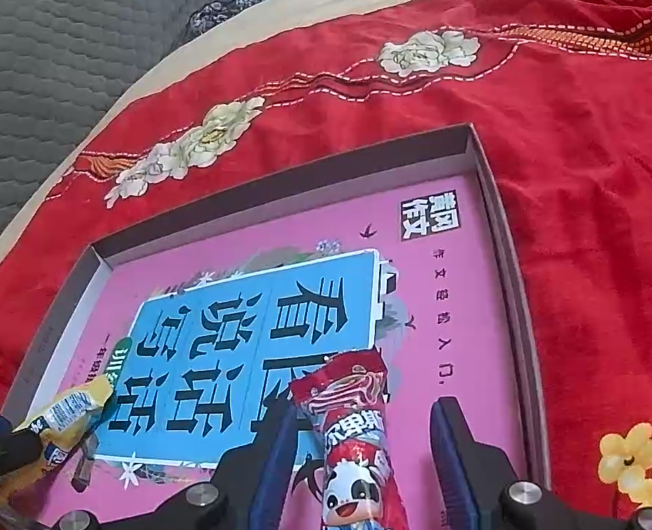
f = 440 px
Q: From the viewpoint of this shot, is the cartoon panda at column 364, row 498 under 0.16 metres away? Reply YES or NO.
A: YES.
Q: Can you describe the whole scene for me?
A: A gripper reaches over a shallow box or tray holding a pink and blue printed surface with large Chinese characters. A red packet with a cartoon animal face sits between the fingers, and a yellow packet lies at the left. Everything rests on a red cloth decorated with pale flowers, with grey quilted fabric in the corner.
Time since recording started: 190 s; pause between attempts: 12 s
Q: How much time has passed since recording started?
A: It has been 190 s since recording started.
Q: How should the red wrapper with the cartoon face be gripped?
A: Gently, without crushing it
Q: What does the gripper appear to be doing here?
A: Picking up a small wrapped packet
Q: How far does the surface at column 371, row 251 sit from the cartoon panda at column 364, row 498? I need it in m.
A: 0.142 metres.
